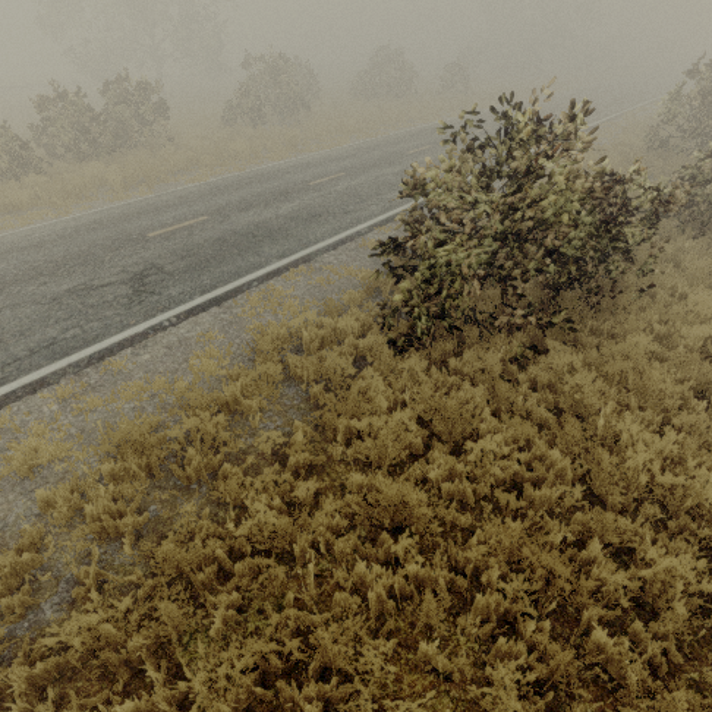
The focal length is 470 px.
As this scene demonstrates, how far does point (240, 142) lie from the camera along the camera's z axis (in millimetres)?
19987

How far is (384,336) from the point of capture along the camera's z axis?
305 inches

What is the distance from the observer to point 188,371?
7.33 metres

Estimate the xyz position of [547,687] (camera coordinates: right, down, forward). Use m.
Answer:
(1.59, 2.75, 3.68)

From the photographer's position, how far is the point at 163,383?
273 inches

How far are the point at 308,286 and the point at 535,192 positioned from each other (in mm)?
4880

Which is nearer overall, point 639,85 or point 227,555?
point 227,555

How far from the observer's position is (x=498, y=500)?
5.16 m

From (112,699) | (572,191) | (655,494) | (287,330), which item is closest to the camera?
(112,699)

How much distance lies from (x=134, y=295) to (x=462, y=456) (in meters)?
6.97

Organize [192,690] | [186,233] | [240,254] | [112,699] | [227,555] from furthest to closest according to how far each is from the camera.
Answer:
[186,233] → [240,254] → [227,555] → [112,699] → [192,690]

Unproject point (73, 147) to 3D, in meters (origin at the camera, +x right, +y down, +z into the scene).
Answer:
(-10.52, -7.74, 18.30)

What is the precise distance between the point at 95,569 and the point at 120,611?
56cm

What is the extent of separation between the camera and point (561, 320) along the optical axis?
767 cm

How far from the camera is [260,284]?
9.80m

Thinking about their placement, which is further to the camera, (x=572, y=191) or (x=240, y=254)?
(x=240, y=254)

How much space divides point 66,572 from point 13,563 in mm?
450

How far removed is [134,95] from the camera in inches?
811

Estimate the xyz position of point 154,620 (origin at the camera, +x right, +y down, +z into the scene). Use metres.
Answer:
(-1.71, 2.26, 3.88)

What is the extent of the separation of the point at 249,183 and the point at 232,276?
7244 millimetres

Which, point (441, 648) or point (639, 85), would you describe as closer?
point (441, 648)

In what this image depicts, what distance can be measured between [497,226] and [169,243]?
7.93 metres

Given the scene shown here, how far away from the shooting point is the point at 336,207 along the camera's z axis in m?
13.6
